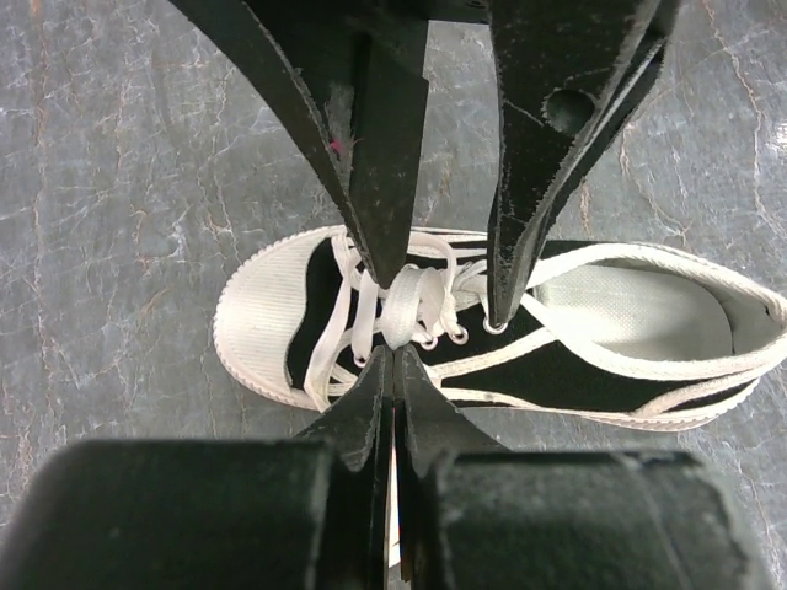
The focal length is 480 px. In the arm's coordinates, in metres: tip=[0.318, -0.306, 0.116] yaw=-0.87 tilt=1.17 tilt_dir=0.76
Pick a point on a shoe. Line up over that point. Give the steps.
Shoe: at (643, 337)
Going straight down, the gripper lands at: (426, 389)
Error right in the picture ≈ 0.099 m
Error up in the picture ≈ 0.018 m
Picture right, in the arm's axes = (cos(yaw), sin(yaw)) = (cos(-0.87), sin(-0.87)) = (0.645, -0.764)
Picture up, in the arm's axes = (-sin(yaw), cos(yaw)) = (0.764, 0.645)
Move = error right × picture right + error up × picture up = 0.099 × (0.645, -0.764) + 0.018 × (0.764, 0.645) = (0.078, -0.064) m
Goal = tip + move = (0.318, -0.306) + (0.078, -0.064) = (0.396, -0.370) m
Distance to move = √(0.078² + (-0.064)²) = 0.101 m
Lined up before moving (within 0.02 m)? 0.101 ≥ 0.02, so no
